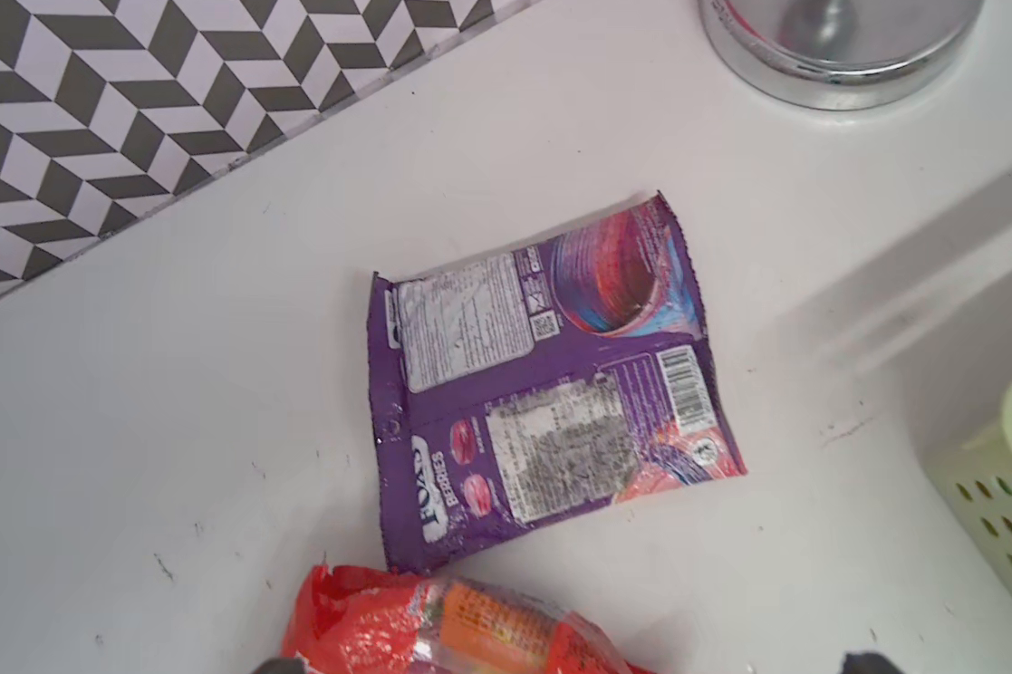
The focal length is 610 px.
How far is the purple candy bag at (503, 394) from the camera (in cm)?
28.7
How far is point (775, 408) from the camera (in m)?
0.29
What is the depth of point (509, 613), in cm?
22.5
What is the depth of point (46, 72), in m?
0.28
